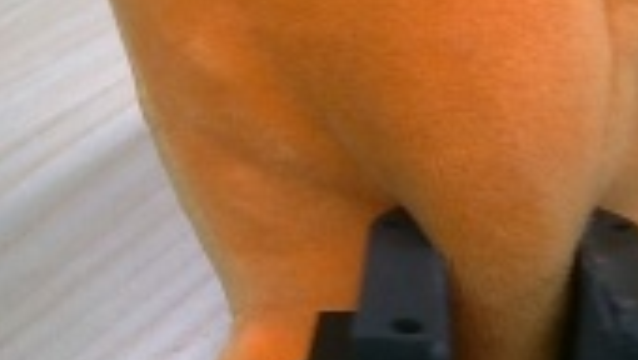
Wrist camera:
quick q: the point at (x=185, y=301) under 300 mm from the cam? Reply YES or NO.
YES

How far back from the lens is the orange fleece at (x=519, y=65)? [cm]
Somewhere near 7.1 cm.

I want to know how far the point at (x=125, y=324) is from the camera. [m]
Roughly 0.172 m from the viewpoint.

